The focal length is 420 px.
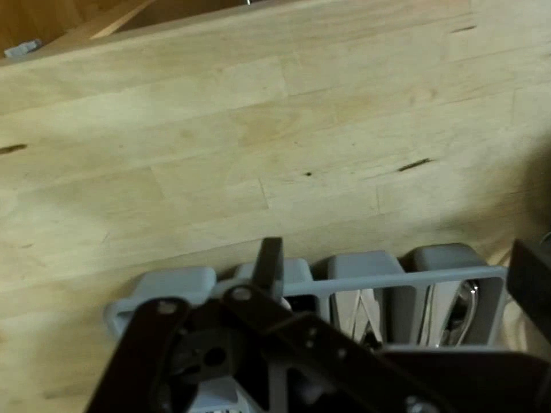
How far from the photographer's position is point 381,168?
25.6 cm

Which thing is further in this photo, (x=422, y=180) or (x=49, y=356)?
(x=49, y=356)

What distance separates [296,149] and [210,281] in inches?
4.01

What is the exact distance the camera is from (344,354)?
0.085m

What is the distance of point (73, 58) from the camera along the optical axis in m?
0.220

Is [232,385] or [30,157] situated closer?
[30,157]

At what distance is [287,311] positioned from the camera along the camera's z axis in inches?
4.11

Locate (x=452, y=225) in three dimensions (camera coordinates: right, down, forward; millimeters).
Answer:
(123, 13, 282)

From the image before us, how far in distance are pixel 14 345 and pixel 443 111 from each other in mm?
350

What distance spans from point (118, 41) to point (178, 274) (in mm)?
146

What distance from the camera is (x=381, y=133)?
9.58 inches

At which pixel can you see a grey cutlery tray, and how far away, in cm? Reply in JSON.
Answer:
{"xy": [366, 264], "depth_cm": 27.5}

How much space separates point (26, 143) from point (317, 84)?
163mm

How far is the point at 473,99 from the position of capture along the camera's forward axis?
231mm

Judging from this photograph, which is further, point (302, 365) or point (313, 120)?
point (313, 120)

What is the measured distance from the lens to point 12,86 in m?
0.228

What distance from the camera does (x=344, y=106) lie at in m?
0.234

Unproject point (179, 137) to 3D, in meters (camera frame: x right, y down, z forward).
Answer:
(-0.054, -0.039, 0.244)
